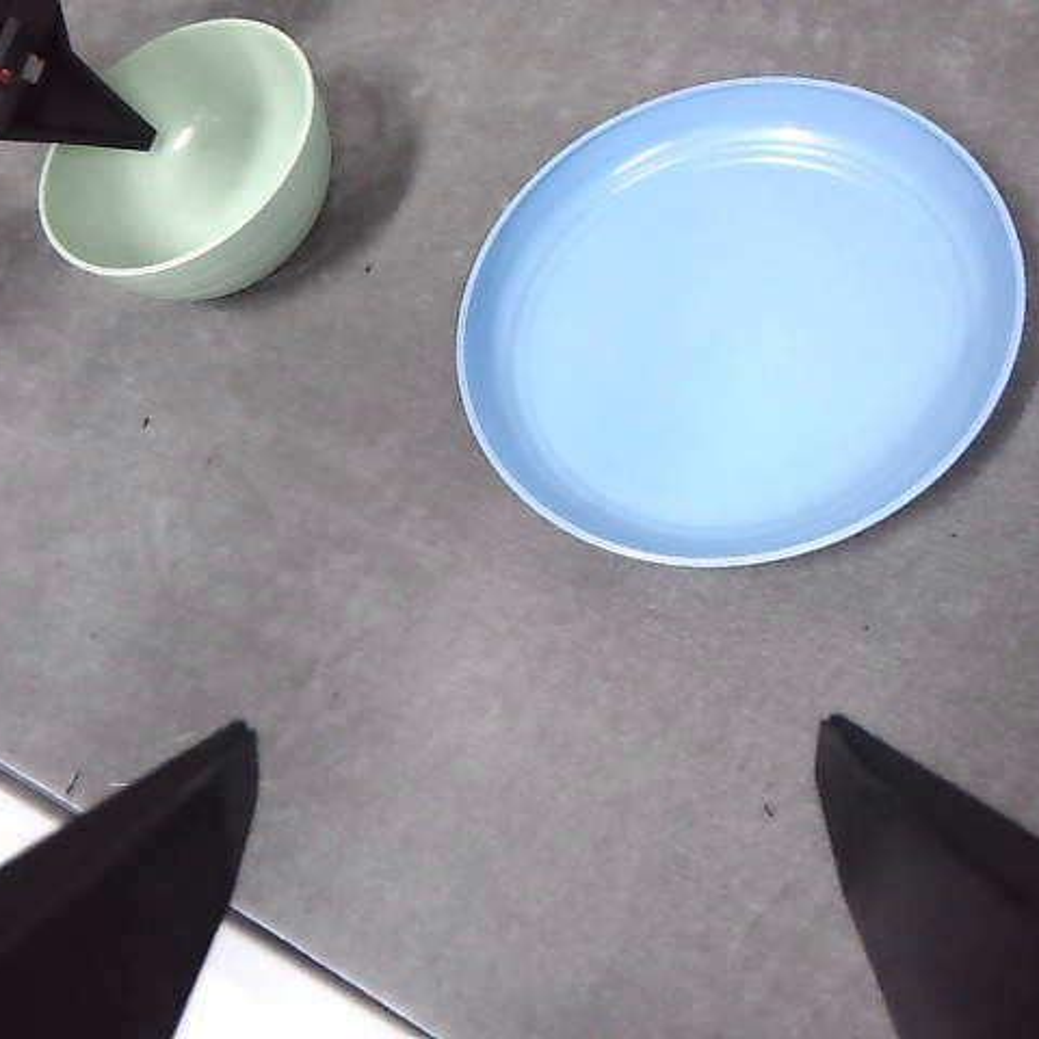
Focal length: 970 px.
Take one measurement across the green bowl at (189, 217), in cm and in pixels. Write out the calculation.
True span ≈ 12.9 cm
Edges: (112, 280), (291, 41)
Span in pixels = √((291 − 112)² + (280 − 41)²) = 299 px
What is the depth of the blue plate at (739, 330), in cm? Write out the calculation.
True span ≈ 19.8 cm
Edges: (459, 322), (1020, 322)
Span in pixels = 1020 − 459 = 561 px
Distance from the camera = focal length × true span ÷ span in pixels = 970 × 19.8 ÷ 561 = 34.2 cm
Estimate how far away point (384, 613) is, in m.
0.374
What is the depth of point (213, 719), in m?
0.378
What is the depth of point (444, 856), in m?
0.334
